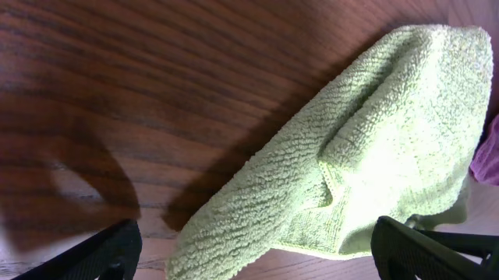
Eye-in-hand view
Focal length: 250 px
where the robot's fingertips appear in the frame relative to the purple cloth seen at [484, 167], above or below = below
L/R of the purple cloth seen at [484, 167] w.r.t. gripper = right
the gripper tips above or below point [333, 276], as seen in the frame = above
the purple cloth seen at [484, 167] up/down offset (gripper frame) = down 0.107 m
